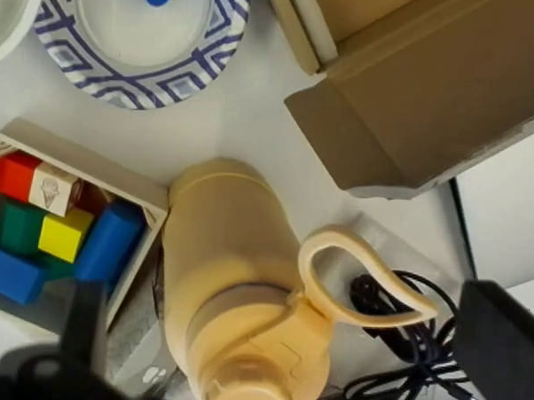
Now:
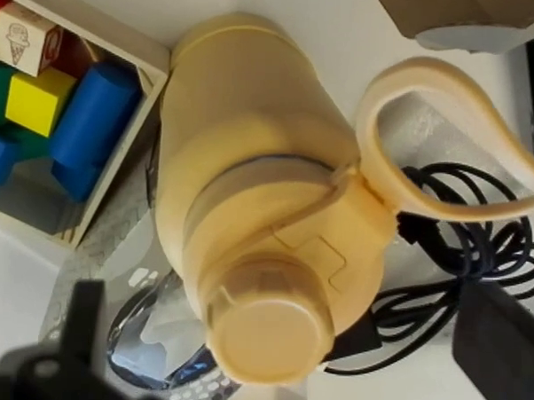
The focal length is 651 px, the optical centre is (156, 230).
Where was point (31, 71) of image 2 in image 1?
[60, 212]
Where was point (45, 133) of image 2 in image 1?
[70, 259]
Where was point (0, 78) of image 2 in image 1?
[35, 218]
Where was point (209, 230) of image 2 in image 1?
[205, 338]
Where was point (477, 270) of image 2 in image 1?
[425, 358]
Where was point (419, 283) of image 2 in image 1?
[384, 370]
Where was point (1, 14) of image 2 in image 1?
[37, 172]
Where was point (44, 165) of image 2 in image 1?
[69, 284]
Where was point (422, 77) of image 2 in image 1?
[334, 238]
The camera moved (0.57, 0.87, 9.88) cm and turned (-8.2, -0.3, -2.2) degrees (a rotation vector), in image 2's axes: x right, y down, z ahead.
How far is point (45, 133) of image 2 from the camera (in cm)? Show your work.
Match in image 1: (70, 259)
Lens distortion: small
Corrected for the turn = (70, 259) rotated by (8.2, 0.3, 2.2) degrees = (74, 162)
Shift in x = 74 - 45 = 29 px
Pixels from centre = 74 - 156 = -82 px
Depth = (focal length * move right - pixels from centre * move ahead) / shift = (651 * 0.57 - (-82) * 9.88) / 29 = (371.07 - (-810.16)) / 29 = 1181.23 / 29 = 40.7 cm
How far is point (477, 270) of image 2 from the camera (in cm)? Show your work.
Match in image 1: (425, 358)
Lens distortion: small
Corrected for the turn = (425, 358) rotated by (8.2, 0.3, 2.2) degrees = (421, 273)
Shift in x = 421 - 477 = -56 px
Pixels from centre = 421 - 156 = 265 px
Depth = (focal length * move right - pixels from centre * move ahead) / shift = (651 * 0.57 - 265 * 9.88) / (-56) = (371.07 - 2618.2) / (-56) = -2247.13 / (-56) = 40.1 cm
